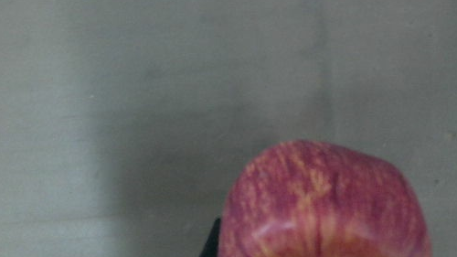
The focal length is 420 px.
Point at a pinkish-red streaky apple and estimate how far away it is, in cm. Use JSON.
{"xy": [325, 243], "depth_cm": 10.5}
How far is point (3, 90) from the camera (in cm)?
17.4
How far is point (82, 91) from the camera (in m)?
0.172
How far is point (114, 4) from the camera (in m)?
0.168
